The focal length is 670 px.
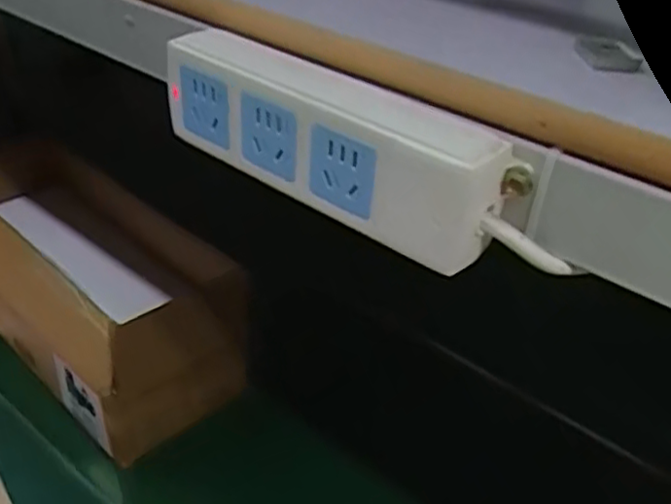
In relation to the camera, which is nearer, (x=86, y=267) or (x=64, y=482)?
(x=64, y=482)

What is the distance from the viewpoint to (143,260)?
1.256 metres

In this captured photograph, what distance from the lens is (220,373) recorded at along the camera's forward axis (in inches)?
34.45

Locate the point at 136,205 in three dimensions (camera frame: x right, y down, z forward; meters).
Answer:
(-0.318, -0.074, 1.078)

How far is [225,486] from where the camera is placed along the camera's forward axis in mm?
918

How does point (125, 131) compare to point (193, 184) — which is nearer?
point (125, 131)

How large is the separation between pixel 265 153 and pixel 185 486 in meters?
0.738

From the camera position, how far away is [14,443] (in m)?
0.922

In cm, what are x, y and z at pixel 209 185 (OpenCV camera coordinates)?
(-19.0, -10.1, 101.7)

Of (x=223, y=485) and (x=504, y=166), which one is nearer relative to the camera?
(x=504, y=166)

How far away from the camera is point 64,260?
4.215 feet

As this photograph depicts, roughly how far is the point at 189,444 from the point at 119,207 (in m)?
0.406

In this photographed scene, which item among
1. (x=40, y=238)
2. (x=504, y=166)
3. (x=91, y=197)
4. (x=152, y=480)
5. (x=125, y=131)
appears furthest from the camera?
(x=40, y=238)

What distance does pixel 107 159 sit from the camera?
3.046 feet

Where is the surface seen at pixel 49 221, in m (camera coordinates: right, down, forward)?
(-0.502, -0.054, 1.181)

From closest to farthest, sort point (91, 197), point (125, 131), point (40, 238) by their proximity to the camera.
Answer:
point (125, 131) < point (91, 197) < point (40, 238)

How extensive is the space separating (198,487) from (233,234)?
42.6cm

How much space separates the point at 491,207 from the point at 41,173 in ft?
3.039

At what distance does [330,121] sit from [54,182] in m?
0.886

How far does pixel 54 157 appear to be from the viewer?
0.953 metres

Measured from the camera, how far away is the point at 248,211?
1.097 m

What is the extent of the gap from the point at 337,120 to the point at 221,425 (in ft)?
2.357

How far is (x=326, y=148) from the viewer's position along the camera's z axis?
0.901 feet
